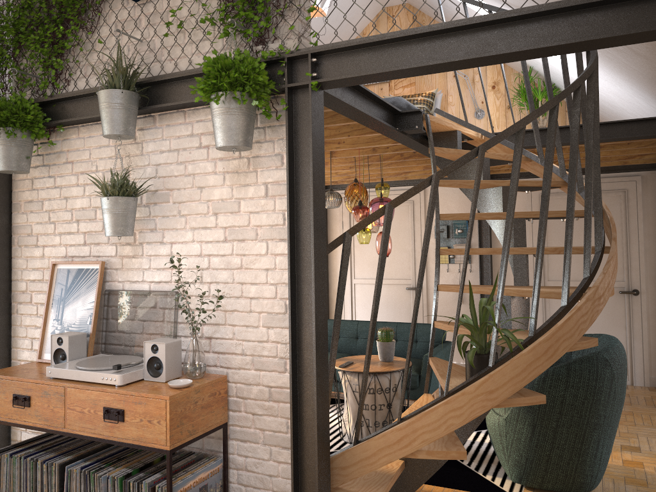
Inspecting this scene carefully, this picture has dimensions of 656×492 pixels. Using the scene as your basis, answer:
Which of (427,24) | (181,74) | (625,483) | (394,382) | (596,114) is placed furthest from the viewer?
(427,24)

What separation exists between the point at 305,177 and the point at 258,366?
3.17 feet

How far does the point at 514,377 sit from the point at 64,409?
2133 millimetres

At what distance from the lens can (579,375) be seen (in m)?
3.45

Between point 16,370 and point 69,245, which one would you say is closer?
point 16,370

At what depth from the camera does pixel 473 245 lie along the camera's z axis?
7.04 m

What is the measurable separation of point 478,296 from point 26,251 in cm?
514

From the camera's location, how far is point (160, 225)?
309cm

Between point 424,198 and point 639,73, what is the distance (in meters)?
3.59

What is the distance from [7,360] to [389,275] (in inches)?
190

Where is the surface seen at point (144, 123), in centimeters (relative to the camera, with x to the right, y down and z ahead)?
(-102, -55, 316)

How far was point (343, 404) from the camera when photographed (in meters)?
5.69

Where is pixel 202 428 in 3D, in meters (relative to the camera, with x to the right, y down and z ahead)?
(-0.59, 0.97, 2.65)

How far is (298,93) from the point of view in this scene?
8.87ft

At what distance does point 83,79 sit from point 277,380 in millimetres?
2116

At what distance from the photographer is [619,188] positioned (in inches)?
250

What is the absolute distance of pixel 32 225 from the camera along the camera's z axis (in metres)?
3.54

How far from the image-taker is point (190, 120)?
9.93 ft

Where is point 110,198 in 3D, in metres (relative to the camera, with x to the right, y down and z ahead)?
(-1.11, -0.12, 2.90)

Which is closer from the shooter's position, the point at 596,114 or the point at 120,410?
the point at 120,410

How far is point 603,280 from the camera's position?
9.48 ft

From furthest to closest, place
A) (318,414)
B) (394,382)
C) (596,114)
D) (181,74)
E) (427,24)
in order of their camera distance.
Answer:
(427,24)
(394,382)
(596,114)
(181,74)
(318,414)

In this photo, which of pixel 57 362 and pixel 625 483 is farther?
pixel 625 483
